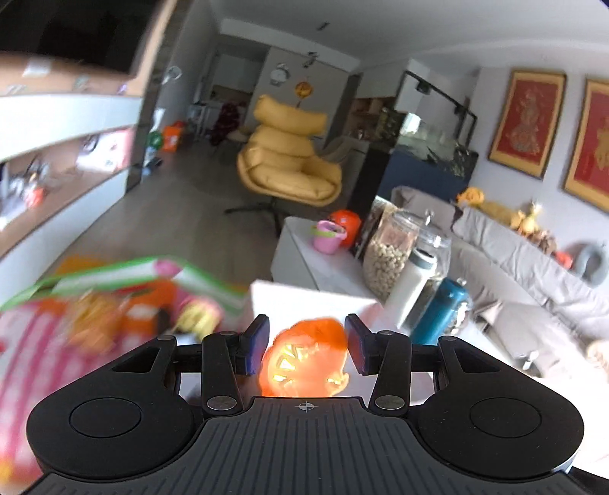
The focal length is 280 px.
* **camera-to-orange plastic toy @ column 305, row 358 distance:** 0.12 meters.
* **white bottle visible:** Yes.
* **pink bucket in frame:** Yes.
* **larger camera distance the yellow armchair or pixel column 276, row 13:** Pixel column 276, row 13.
